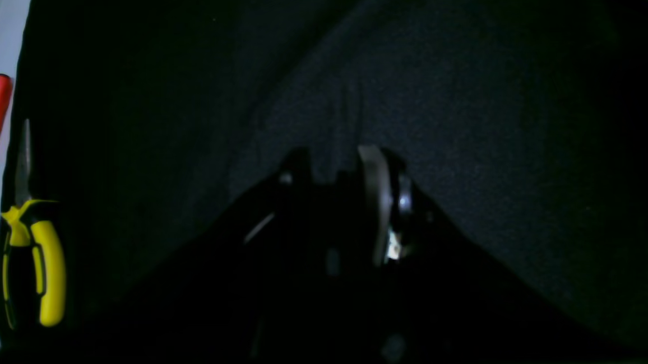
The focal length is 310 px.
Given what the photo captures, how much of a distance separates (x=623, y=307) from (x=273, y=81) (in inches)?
9.47

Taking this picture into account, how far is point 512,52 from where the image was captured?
0.174 metres

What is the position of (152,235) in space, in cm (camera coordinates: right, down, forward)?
(-12.1, 3.8, 22.1)

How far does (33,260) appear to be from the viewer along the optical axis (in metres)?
0.232

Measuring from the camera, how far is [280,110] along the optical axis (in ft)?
0.688

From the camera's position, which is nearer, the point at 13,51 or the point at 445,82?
the point at 445,82

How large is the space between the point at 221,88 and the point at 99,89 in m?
0.118

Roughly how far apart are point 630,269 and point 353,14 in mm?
217

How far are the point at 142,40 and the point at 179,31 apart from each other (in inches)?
1.44

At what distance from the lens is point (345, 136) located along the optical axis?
192mm

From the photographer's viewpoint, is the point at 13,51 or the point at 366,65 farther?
the point at 13,51

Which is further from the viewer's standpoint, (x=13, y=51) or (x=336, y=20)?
(x=13, y=51)

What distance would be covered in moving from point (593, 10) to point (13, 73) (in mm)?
469

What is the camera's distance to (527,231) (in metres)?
0.157

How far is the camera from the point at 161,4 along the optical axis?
26.4 centimetres

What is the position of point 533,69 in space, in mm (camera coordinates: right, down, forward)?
(120, -65, 169)

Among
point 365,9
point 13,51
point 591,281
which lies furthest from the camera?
point 13,51

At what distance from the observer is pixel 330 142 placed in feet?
0.638

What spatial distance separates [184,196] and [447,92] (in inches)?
7.39

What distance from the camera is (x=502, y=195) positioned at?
16.3 centimetres

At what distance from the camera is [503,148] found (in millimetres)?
167

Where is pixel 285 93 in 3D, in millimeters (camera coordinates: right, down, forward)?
(-26, -60, 211)

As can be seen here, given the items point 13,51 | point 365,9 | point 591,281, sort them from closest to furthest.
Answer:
point 591,281
point 365,9
point 13,51
